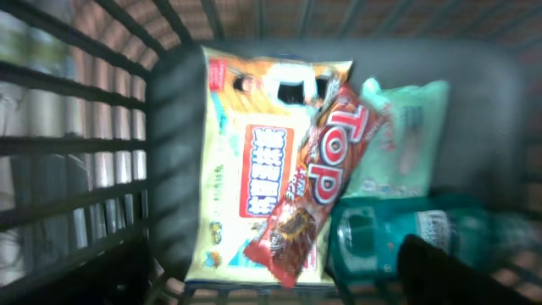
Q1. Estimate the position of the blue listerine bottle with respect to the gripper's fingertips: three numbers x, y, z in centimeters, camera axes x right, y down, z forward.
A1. (8.7, 2.6, 13.8)

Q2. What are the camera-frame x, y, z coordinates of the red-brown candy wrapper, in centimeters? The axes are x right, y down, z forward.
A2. (5.9, -1.9, 23.0)

